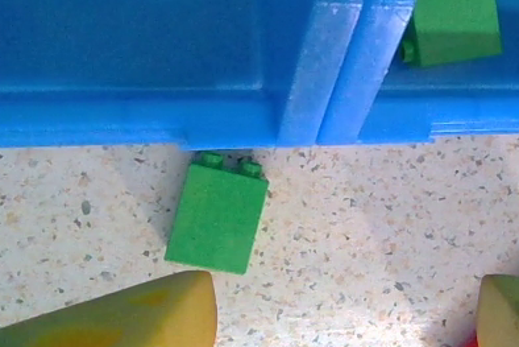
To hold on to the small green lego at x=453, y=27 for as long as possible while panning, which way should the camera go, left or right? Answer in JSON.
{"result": "right"}
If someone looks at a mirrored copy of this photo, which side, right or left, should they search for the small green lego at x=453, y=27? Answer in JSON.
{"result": "left"}
